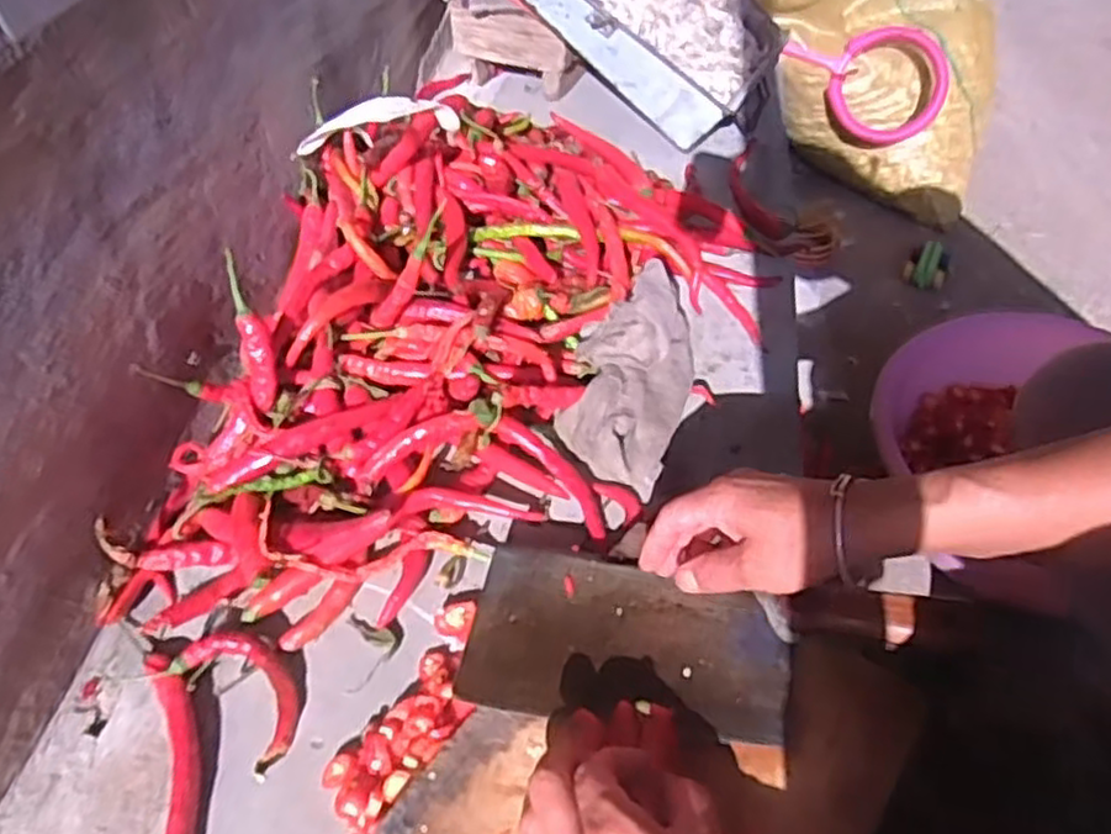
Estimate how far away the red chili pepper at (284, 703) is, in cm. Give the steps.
Edges: (194, 639), (283, 756)
Actual size ~ 8.8 cm
Apparent size = sqrt((283 - 194)**2 + (756 - 639)**2) = 147 px
Focal length ~ 840 px
Distance = focal length * actual size / apparent size = 840 * 8.8 / 147 = 50.3 cm
